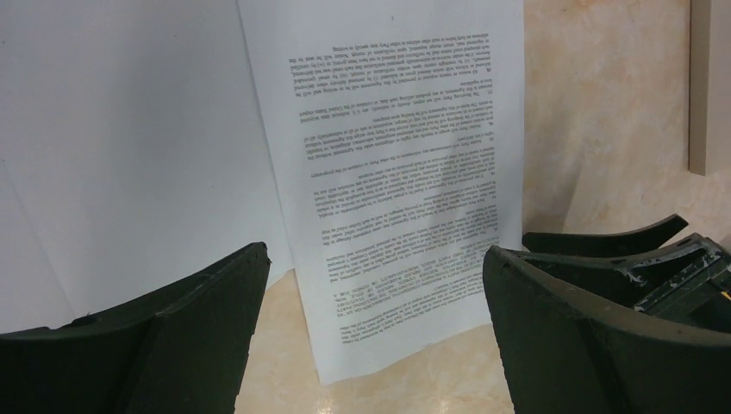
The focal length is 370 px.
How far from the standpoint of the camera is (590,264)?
0.233 m

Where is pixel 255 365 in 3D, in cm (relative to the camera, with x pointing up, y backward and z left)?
(-12.0, -28.0, 8.8)

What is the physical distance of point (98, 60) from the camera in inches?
8.21

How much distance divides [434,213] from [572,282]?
4.51 inches

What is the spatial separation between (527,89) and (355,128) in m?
0.162

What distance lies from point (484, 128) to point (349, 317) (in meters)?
0.193

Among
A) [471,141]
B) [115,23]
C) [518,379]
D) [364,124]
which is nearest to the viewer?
[518,379]

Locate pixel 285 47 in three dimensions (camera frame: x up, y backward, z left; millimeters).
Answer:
(105, -243, 56)

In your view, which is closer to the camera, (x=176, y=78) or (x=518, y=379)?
(x=518, y=379)

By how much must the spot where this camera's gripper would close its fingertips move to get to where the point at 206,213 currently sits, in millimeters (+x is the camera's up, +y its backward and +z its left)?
(15, -97, 109)

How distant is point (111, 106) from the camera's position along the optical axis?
0.706 feet

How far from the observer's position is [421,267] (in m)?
0.317

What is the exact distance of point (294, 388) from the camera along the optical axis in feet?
0.974

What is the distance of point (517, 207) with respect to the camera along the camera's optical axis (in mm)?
343

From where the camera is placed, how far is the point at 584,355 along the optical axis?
0.251 feet

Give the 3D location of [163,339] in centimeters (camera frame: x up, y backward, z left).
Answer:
(-2.8, -7.8, 4.4)

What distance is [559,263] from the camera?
0.243 m

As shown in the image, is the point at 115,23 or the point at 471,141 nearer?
the point at 115,23

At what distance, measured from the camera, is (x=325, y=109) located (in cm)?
26.1

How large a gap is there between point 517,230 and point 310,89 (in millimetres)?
227

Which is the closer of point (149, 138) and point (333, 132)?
point (149, 138)

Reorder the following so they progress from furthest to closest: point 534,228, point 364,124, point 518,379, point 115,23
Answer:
point 534,228
point 364,124
point 115,23
point 518,379

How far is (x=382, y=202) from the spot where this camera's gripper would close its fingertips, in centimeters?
14.4

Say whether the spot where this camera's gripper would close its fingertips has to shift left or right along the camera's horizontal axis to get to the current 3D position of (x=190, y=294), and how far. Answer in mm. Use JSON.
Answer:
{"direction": "left", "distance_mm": 45}

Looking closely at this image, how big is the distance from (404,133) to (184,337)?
23.1 centimetres

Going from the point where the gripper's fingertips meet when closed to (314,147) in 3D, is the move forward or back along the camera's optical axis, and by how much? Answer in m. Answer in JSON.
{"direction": "forward", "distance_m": 0.115}

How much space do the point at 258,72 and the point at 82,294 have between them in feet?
0.583
